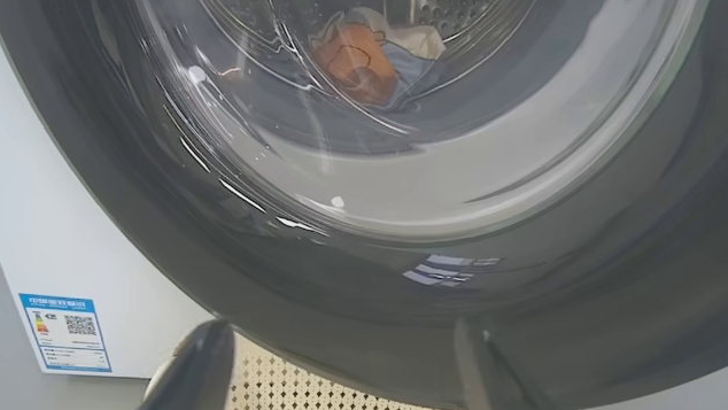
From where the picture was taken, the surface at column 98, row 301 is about 48 centimetres away.
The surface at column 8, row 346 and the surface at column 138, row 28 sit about 41 centimetres from each other.
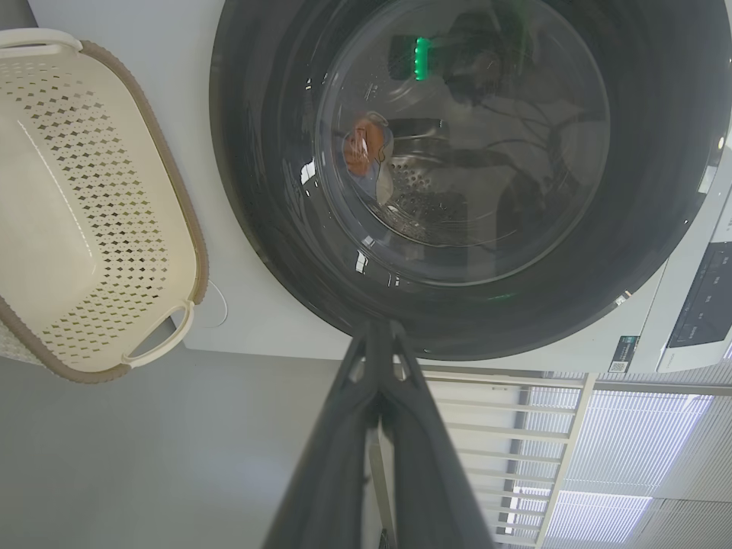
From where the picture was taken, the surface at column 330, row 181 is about 41 centimetres away.
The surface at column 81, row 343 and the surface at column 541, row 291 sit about 48 centimetres from each other.
